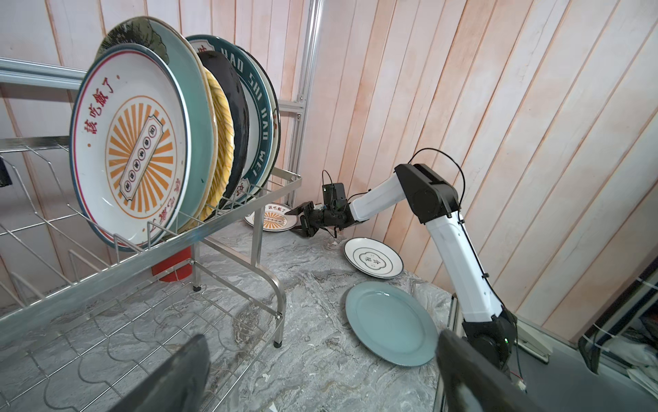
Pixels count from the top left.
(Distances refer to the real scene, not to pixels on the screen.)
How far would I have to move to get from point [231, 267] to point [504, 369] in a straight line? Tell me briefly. The Euclidean distance from point [231, 267] to point [504, 369] measures 24.8 in.
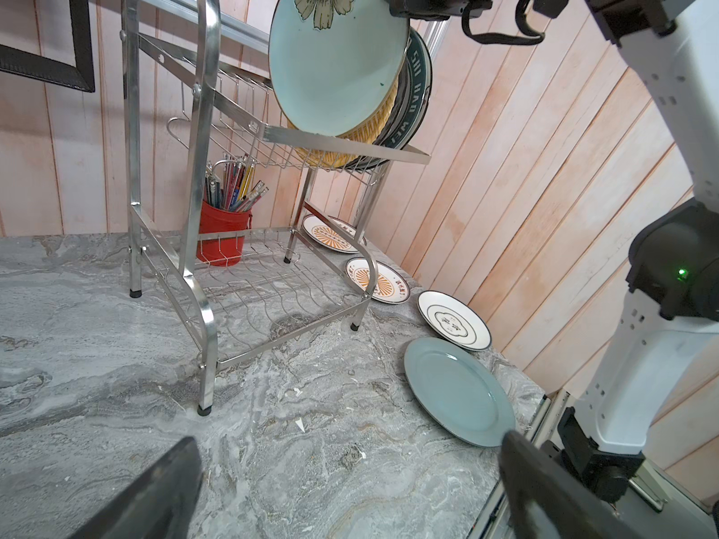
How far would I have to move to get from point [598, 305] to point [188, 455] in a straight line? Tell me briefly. The Euclidean distance from point [598, 305] to point [188, 455] measures 32.9 in.
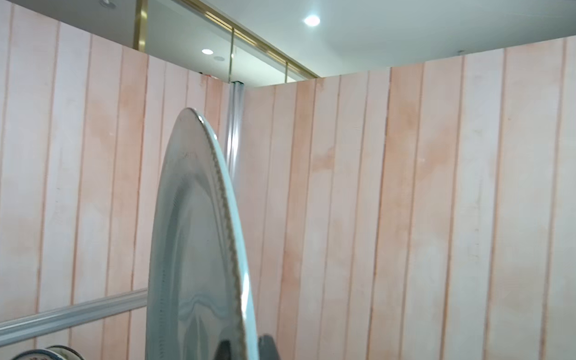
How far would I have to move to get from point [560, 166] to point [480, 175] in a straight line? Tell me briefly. The Euclidean distance from point [560, 166] to point [480, 175] measures 4.3 in.
